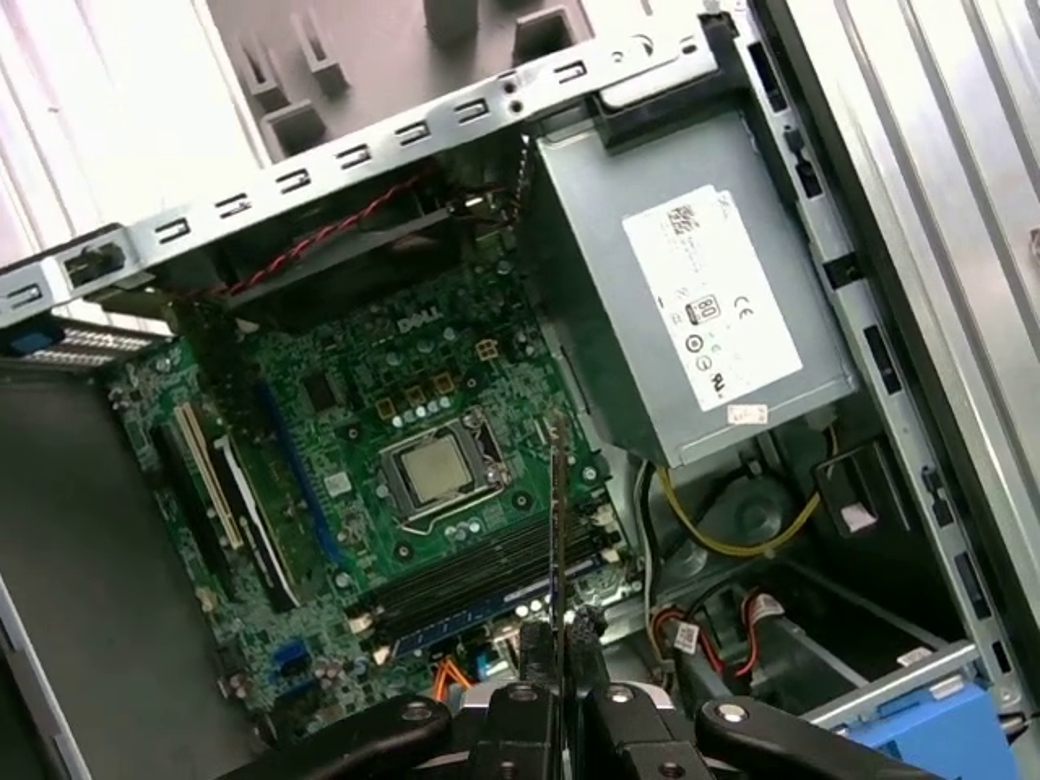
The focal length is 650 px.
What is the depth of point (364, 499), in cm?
37.5
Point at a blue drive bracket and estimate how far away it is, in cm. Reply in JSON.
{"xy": [951, 738], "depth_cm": 23.5}
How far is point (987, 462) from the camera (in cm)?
23.4
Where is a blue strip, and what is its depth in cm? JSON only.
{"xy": [322, 532], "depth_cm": 36.2}
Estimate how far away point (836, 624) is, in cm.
30.7
